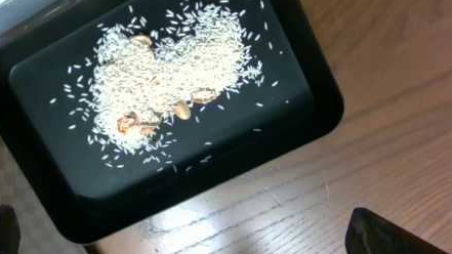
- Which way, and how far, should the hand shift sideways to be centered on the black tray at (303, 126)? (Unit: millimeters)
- right: 112 millimeters
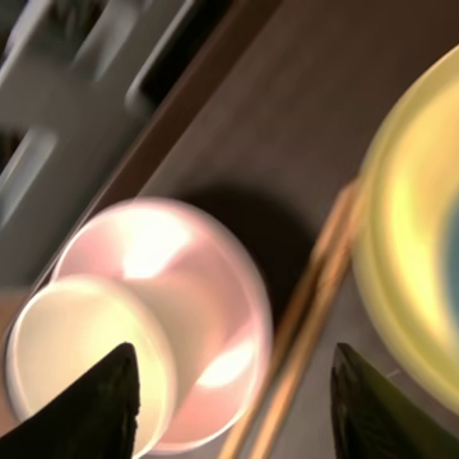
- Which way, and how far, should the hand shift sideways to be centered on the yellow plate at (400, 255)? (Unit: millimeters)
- right: 84 millimeters
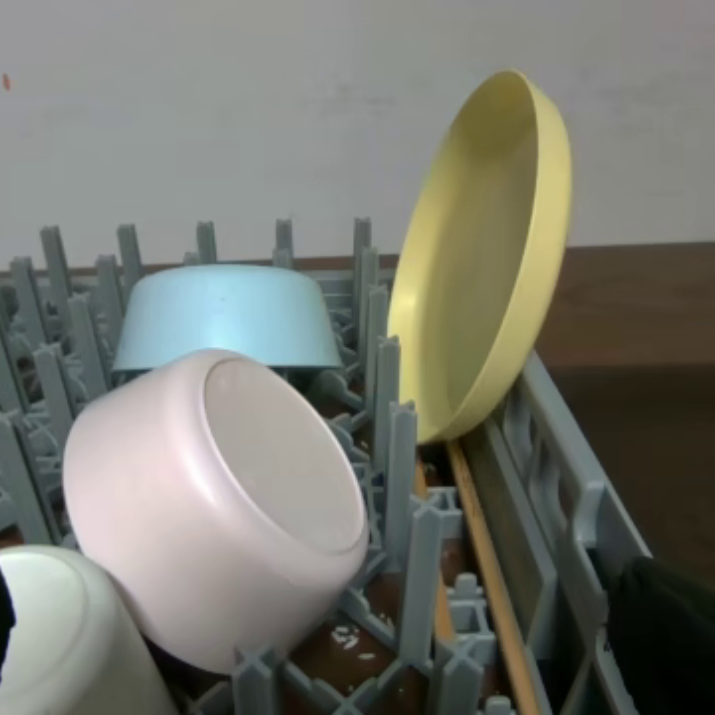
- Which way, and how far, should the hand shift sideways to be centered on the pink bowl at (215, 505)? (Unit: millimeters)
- left: 26 millimeters
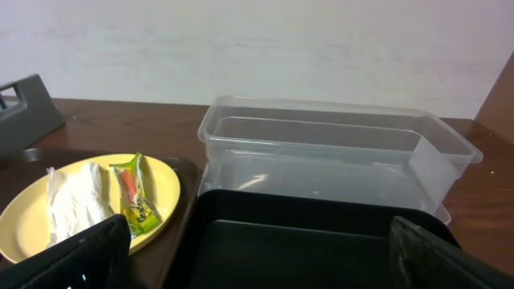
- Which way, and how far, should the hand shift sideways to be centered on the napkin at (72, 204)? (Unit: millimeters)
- left: 215 millimeters
